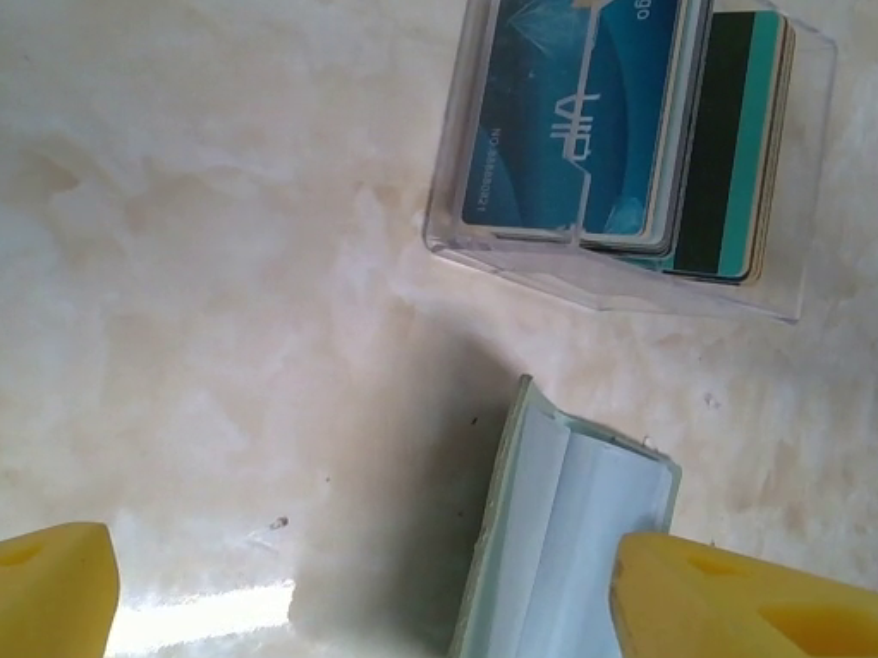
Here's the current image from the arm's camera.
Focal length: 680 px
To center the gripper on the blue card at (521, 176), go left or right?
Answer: Right, as far as I can tell.
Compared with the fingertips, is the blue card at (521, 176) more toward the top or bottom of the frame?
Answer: The blue card at (521, 176) is closer to the top edge than the fingertips.
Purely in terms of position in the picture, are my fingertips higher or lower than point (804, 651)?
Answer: The fingertips are higher in the picture.
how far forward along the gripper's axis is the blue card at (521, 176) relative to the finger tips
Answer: Still 13.4 centimetres.
